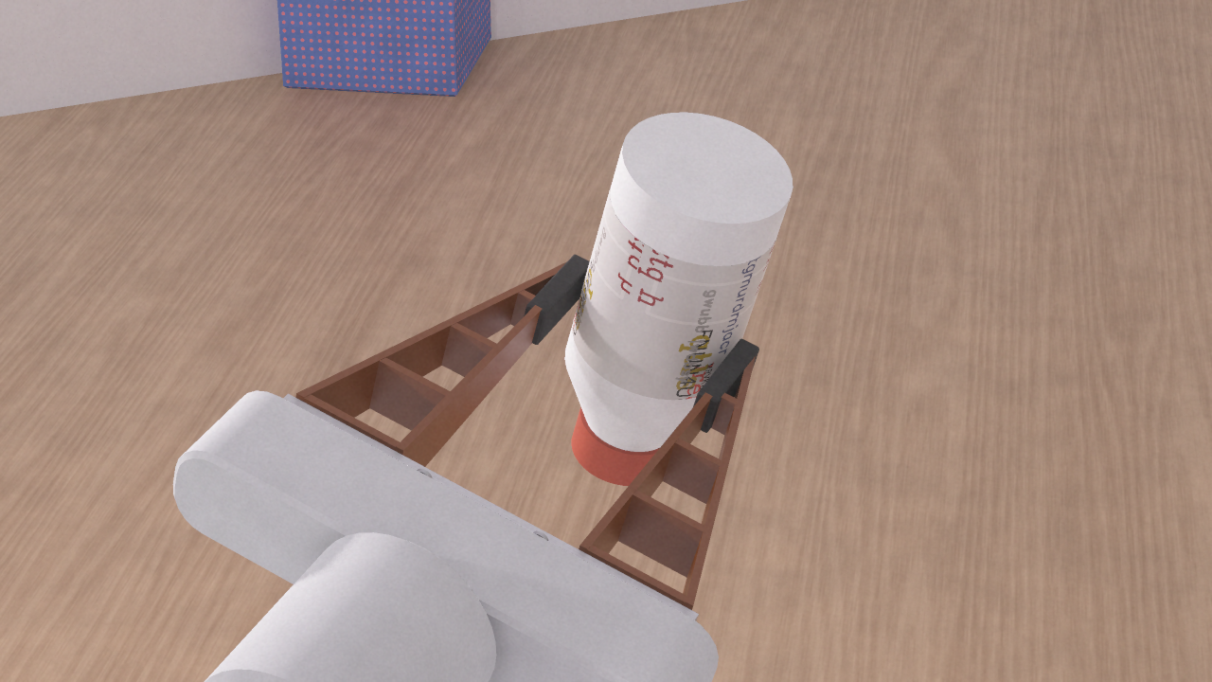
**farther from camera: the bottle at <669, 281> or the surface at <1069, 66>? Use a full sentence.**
Ranking the bottle at <669, 281> and the surface at <1069, 66> by depth, the farther comes out as the surface at <1069, 66>.

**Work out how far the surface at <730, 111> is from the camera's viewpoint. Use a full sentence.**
In camera coordinates, the surface at <730, 111> has a depth of 3.17 meters.

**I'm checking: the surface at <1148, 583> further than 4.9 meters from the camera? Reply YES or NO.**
NO

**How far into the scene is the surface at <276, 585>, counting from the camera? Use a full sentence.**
The z-distance from the camera to the surface at <276, 585> is 2.16 meters.

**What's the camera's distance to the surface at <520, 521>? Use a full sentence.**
From the viewpoint of this photo, the surface at <520, 521> is 0.62 meters away.

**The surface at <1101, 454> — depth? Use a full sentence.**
In camera coordinates, the surface at <1101, 454> has a depth of 2.36 meters.

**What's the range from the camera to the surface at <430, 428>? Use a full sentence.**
The estimated depth of the surface at <430, 428> from the camera is 0.64 meters.

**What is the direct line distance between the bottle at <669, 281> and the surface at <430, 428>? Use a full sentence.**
As the crow flies, the bottle at <669, 281> to the surface at <430, 428> is 0.08 meters.

